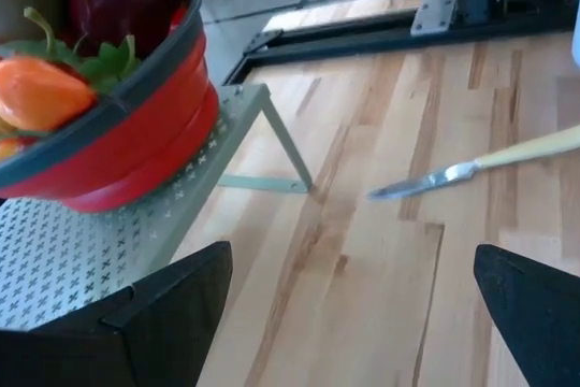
If a curtain were drawn across the photo starting from the left edge, would the piled fruit at <42, 85> be hidden before the centre is? yes
Hand placement for shoving the piled fruit at <42, 85> toward the gripper: right or left side of it, from the camera's view? left
